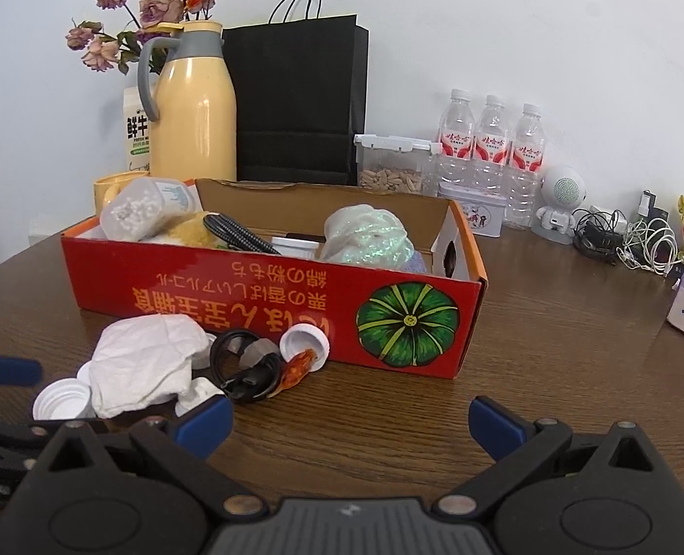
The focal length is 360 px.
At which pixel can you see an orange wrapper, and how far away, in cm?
(297,369), 20.6 cm

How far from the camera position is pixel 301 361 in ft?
0.692

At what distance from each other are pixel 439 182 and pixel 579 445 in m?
0.539

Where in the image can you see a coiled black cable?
(244, 365)

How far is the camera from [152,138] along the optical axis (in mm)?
459

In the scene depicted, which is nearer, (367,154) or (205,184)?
(205,184)

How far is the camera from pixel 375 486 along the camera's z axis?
0.148 metres

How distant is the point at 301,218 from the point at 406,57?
38.6cm

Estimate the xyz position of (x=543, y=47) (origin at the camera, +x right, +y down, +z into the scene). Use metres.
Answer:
(0.353, -0.426, 0.485)

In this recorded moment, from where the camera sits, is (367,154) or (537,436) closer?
(537,436)

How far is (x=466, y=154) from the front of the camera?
56.0 centimetres

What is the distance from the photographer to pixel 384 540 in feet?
0.144

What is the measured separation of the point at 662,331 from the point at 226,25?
89.2cm

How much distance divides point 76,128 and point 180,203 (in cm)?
86.1

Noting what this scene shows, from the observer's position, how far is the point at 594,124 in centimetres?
51.2

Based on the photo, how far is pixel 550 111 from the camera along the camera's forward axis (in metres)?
0.530

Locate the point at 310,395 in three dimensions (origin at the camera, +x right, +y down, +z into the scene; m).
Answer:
(-0.019, 0.068, 0.203)

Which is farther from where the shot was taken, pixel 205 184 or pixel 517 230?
pixel 517 230

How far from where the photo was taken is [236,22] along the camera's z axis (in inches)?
23.27
